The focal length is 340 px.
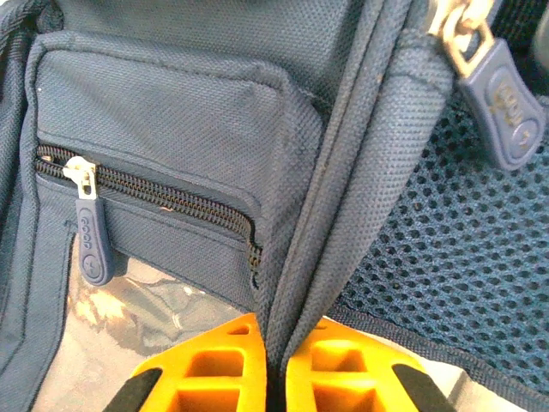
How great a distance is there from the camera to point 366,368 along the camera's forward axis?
62 millimetres

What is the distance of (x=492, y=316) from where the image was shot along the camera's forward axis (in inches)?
3.95

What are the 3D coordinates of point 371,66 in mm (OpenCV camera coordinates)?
(21, -29, 70)

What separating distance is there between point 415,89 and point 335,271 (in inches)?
1.66

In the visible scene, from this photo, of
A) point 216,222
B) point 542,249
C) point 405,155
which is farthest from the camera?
point 216,222

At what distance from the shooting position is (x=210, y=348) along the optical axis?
0.07 metres

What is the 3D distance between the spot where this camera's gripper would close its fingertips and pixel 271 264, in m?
0.02

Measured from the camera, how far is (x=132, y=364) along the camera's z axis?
6.48 inches

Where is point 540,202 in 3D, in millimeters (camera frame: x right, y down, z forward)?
(80, 0, 97)

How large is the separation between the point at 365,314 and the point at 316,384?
0.203 ft

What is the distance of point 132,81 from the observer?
129 millimetres

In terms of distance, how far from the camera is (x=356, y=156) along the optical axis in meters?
0.07

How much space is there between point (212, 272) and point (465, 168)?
3.76 inches

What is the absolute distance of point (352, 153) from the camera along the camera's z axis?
7.4 cm

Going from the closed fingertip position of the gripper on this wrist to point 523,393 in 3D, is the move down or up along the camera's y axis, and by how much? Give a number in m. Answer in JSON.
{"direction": "down", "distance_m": 0.023}

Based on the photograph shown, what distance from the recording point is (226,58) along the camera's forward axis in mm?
111

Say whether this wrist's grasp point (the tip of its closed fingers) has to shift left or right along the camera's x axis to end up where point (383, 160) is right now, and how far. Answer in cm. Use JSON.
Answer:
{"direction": "right", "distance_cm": 2.3}

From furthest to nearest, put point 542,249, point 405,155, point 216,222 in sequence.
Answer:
point 216,222 → point 542,249 → point 405,155

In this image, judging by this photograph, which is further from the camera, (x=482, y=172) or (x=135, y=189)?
(x=135, y=189)

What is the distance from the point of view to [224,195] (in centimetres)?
12.4

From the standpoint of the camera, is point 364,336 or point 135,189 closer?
point 364,336

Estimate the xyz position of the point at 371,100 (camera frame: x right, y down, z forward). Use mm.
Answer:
(22, -22, 71)

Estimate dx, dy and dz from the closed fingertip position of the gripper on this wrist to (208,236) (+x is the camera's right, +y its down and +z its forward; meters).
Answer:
(-0.025, -0.022, 0.036)

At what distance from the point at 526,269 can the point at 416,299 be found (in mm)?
32

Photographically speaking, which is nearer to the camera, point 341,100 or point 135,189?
point 341,100

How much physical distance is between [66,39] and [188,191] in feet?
0.28
